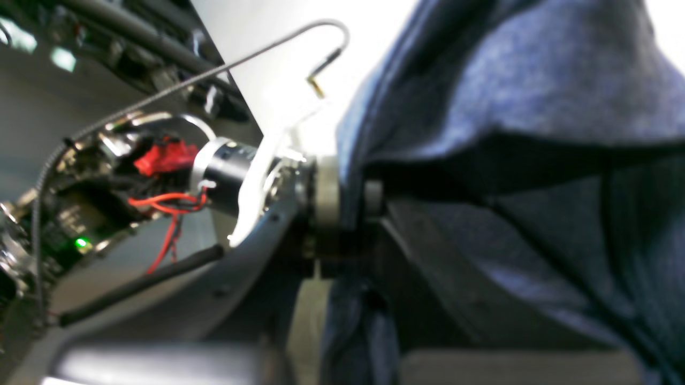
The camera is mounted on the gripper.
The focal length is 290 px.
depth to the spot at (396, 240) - 7.6 cm.
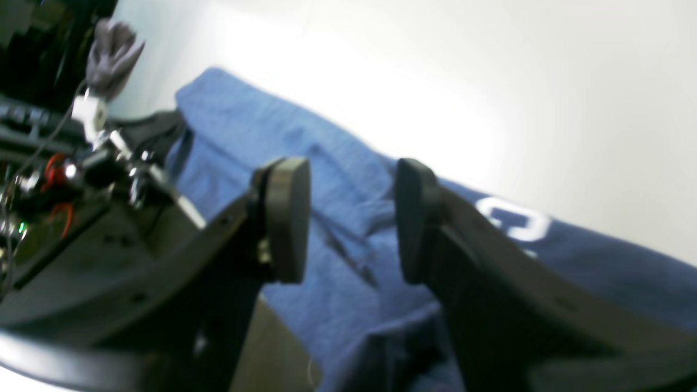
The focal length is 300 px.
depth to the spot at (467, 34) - 22.9 cm.
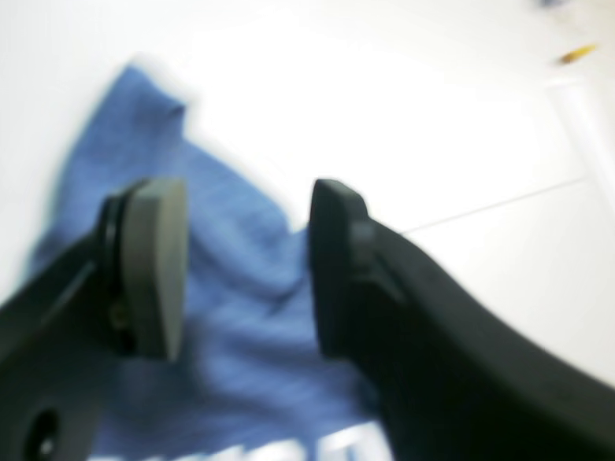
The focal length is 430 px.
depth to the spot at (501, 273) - 33.9 cm.
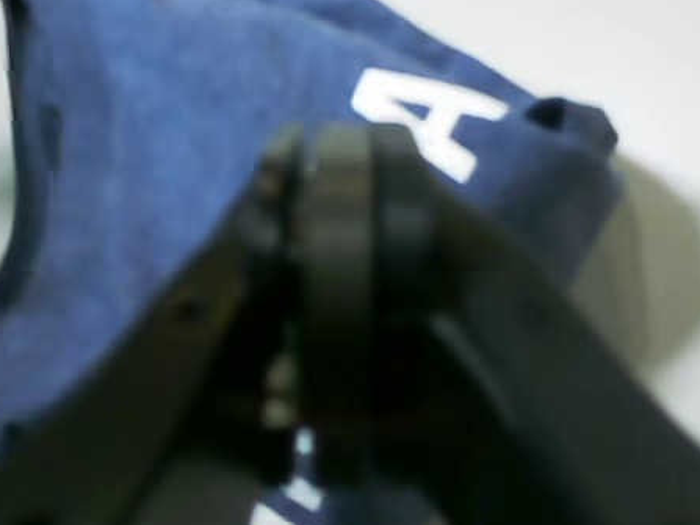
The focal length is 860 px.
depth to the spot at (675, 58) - 24.0 cm.
